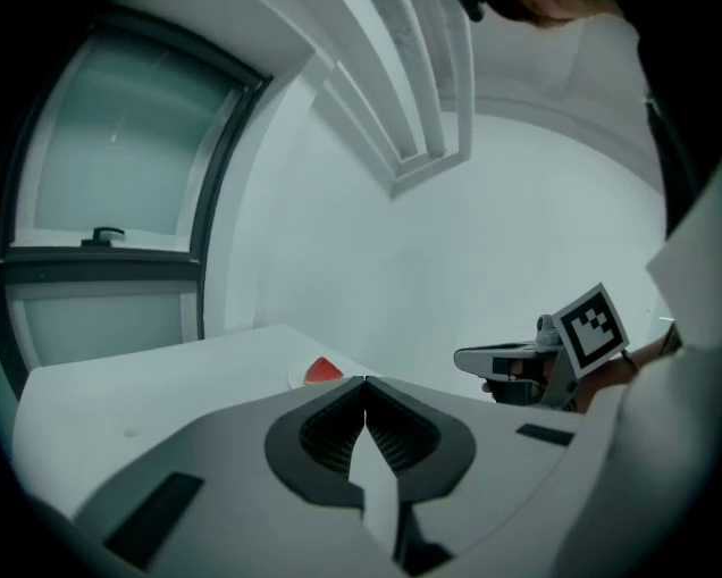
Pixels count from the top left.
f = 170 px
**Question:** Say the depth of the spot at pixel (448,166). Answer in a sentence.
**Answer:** The distance between the lens and the spot at pixel (448,166) is 99.9 cm.

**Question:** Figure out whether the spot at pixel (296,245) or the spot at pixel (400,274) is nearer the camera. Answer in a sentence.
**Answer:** Between the spot at pixel (400,274) and the spot at pixel (296,245), the lens is nearest to the spot at pixel (296,245).

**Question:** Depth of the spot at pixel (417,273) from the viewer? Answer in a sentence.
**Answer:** Judging by eye, the spot at pixel (417,273) is 113.9 cm from the camera.

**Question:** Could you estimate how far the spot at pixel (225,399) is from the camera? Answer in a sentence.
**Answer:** In this image, the depth of the spot at pixel (225,399) is roughly 24.5 cm.

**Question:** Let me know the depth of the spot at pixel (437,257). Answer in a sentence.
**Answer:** The camera sees the spot at pixel (437,257) at a depth of 107.2 cm.

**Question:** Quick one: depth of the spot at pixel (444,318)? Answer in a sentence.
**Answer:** The spot at pixel (444,318) is at a depth of 105.7 cm.

